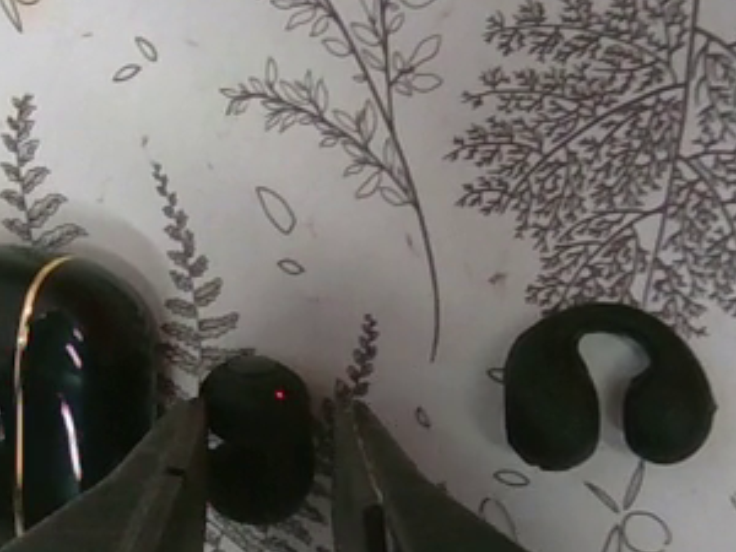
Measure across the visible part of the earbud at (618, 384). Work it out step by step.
True size: about 2.7 cm
Edges: (503, 392), (706, 378)
Apparent size = sqrt((706 - 503)^2 + (392 - 378)^2) = 203 px
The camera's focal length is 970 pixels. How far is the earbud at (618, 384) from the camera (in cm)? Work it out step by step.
Distance = focal length * true size / apparent size = 970 * 2.7 / 203 = 12.9 cm
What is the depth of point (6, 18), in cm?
16.6
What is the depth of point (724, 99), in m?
0.124
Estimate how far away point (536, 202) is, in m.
0.136
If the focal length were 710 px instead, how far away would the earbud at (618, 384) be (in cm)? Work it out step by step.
Distance = focal length * true size / apparent size = 710 * 2.7 / 203 = 9.4 cm
